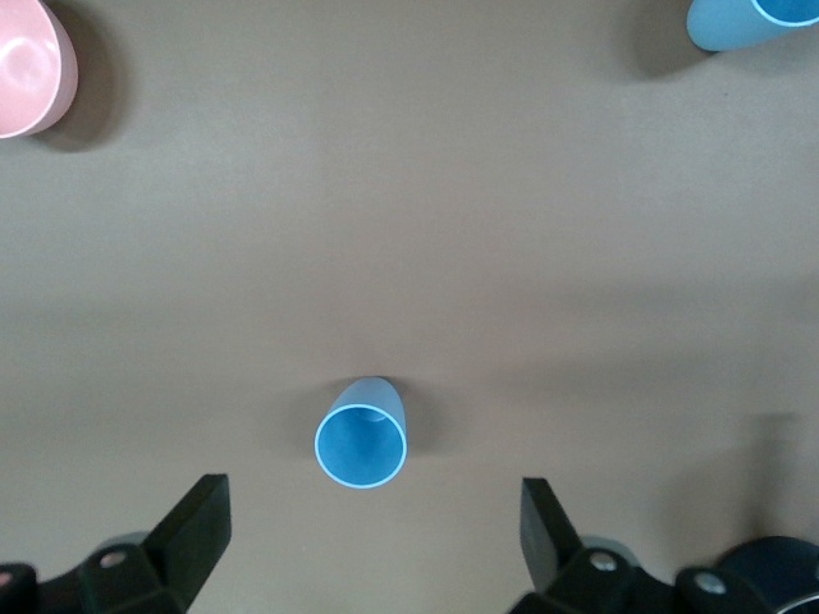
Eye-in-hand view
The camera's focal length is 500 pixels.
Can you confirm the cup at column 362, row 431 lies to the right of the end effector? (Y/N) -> N.
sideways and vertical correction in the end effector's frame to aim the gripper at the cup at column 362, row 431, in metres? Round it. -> 0.04 metres left, 0.10 metres down.
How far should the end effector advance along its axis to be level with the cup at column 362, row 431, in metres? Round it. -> Approximately 0.33 metres.
